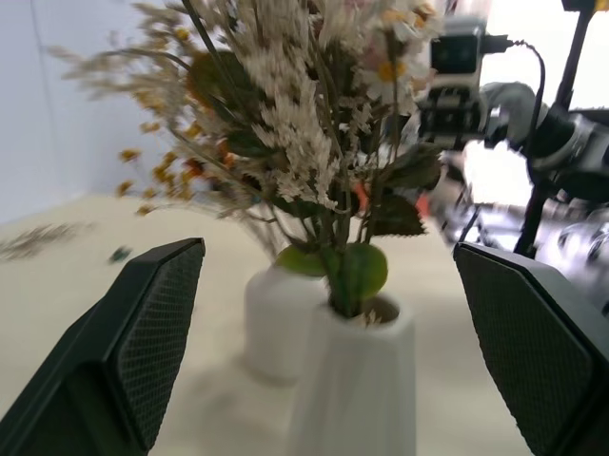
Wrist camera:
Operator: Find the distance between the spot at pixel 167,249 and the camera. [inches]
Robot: 3.5 in
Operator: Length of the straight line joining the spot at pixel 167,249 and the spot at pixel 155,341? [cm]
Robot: 2.5 cm
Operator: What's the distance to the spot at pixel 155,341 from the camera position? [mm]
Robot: 69 mm
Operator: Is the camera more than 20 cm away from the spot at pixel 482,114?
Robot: yes
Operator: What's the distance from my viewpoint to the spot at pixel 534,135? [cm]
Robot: 39.3 cm
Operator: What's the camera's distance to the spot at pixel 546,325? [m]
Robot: 0.065 m
